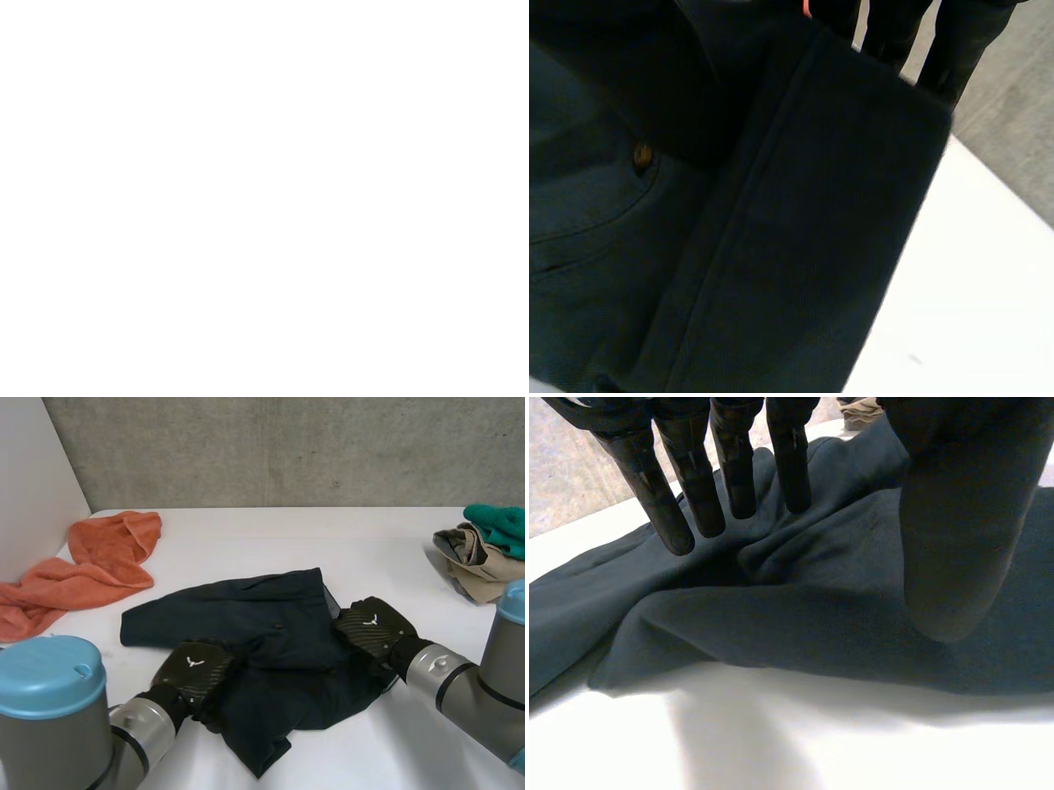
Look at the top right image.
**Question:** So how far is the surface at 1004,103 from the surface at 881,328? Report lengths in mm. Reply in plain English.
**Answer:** The Euclidean distance from the surface at 1004,103 to the surface at 881,328 measures 557 mm.

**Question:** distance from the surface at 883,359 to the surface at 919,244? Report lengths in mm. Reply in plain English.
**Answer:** The distance separating the surface at 883,359 and the surface at 919,244 is roughly 125 mm.

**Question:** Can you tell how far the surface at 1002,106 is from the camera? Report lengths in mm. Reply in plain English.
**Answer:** Along the camera's viewing axis, the surface at 1002,106 is 612 mm out.

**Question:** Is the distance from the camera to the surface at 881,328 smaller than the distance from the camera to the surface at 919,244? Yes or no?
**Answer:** Yes.

